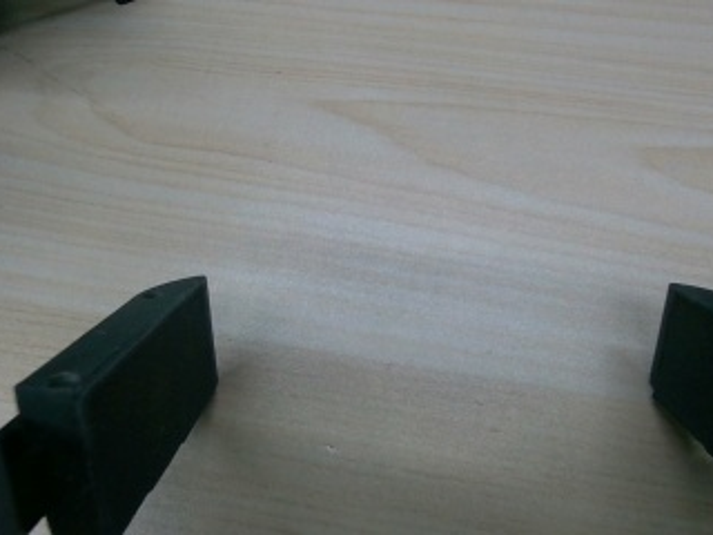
point x=201, y=339-point x=239, y=74 closer to camera ... Point x=201, y=339
point x=292, y=141 compared to point x=1, y=342, nearer ... Point x=1, y=342
distance point x=1, y=342 to point x=239, y=74 ... 3.1 inches
real distance point x=201, y=339 to point x=575, y=103 ... 4.0 inches
point x=56, y=232 distance from viewpoint ... 4.0 inches
point x=18, y=235 depth value ... 4.0 inches
